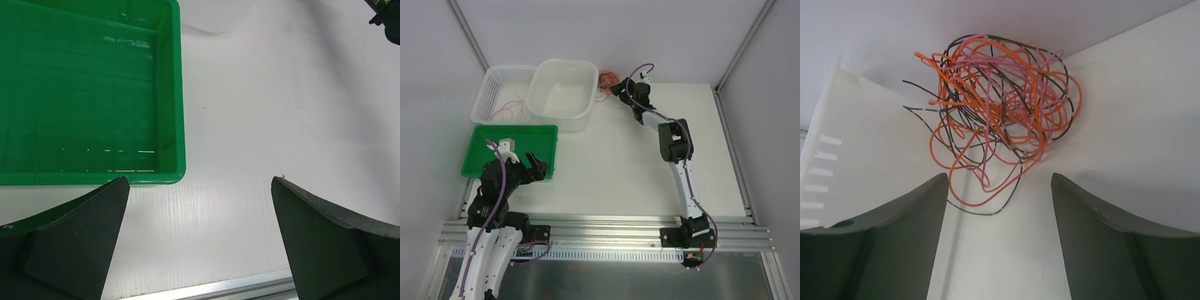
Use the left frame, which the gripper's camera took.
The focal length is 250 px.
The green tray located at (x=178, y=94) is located 17.0 cm from the end effector's fingertips.
